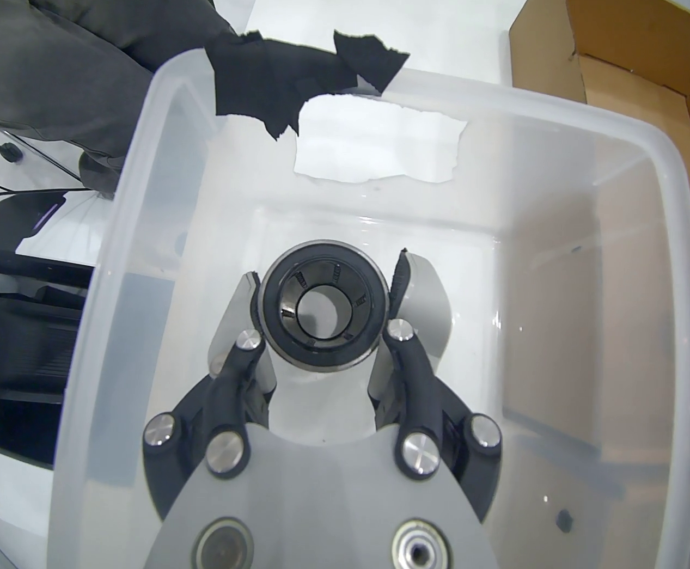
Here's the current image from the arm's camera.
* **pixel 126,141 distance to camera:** 32.3cm
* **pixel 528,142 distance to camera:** 10.1cm
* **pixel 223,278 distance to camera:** 16.9cm
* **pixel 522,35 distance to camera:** 19.0cm
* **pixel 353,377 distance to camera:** 16.6cm
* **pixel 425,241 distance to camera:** 18.0cm
